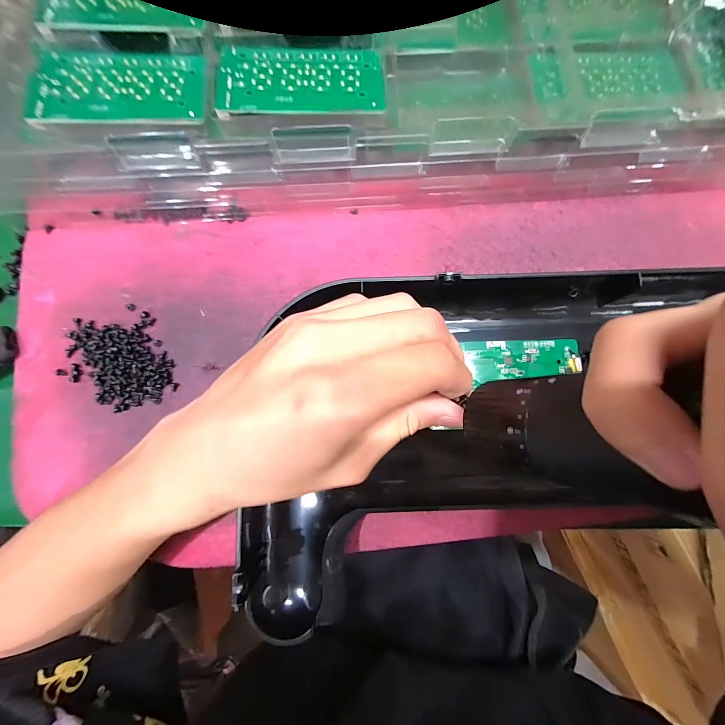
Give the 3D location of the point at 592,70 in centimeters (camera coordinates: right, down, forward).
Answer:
(16.4, -20.8, 23.7)

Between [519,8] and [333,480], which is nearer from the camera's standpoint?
[333,480]

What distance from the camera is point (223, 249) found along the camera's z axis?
0.255 m

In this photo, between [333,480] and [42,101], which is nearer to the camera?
[333,480]

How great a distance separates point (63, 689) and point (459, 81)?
473 mm

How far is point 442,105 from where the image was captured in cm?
25.0

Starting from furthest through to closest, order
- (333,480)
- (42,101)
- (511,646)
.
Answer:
(511,646), (42,101), (333,480)

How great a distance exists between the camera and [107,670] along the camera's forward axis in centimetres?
22.1

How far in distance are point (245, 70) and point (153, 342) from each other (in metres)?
0.191

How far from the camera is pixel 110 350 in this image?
0.233 meters

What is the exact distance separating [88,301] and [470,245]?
286 mm

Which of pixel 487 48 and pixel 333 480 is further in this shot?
pixel 487 48

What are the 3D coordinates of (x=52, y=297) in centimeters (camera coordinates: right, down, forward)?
(-22.6, -4.7, 24.3)

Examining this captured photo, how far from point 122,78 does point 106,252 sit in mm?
112

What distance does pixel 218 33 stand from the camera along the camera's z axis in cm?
22.0

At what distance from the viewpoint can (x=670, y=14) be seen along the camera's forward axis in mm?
246

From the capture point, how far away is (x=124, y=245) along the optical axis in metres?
0.251

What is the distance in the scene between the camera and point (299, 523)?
0.218 meters

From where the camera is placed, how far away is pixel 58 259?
0.820 feet

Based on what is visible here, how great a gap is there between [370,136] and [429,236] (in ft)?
0.260

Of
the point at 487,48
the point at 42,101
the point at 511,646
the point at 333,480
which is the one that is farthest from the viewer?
the point at 511,646

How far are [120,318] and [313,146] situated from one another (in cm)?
18.2

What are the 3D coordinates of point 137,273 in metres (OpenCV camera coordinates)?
(-0.168, -0.066, 0.249)
